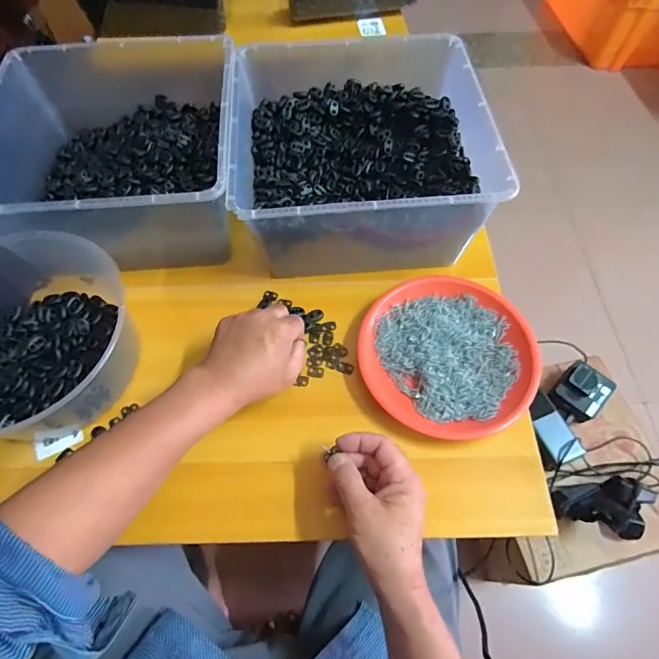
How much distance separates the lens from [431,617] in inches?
13.34

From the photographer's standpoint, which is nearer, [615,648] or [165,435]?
[165,435]

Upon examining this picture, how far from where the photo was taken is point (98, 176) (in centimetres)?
57.4

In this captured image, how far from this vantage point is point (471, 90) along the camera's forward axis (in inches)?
21.11

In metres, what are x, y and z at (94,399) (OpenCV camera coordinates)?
(-0.255, 0.076, 0.473)

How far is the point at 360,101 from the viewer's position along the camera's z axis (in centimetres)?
60.5

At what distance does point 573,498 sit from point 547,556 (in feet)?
0.31

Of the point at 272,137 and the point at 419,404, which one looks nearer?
the point at 419,404

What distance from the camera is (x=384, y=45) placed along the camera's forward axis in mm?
590

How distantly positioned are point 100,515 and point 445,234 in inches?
17.43

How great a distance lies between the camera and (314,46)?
58.3 centimetres

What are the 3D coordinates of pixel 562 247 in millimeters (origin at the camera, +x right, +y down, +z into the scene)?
(635, -223, 1183)

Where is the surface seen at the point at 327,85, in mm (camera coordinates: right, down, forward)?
(-3, -346, 615)

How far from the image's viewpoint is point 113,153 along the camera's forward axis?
0.60 m

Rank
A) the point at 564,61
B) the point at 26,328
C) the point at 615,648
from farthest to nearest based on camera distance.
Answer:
1. the point at 564,61
2. the point at 615,648
3. the point at 26,328

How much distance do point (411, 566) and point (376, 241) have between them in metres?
0.34

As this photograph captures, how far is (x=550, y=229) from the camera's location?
1208mm

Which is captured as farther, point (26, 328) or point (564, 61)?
point (564, 61)

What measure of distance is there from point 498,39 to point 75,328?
7.325 feet

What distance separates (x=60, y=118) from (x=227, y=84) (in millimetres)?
278

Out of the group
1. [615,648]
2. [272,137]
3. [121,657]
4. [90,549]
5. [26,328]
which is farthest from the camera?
[615,648]

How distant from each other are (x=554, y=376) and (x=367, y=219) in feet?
1.73

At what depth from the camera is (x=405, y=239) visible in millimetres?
518
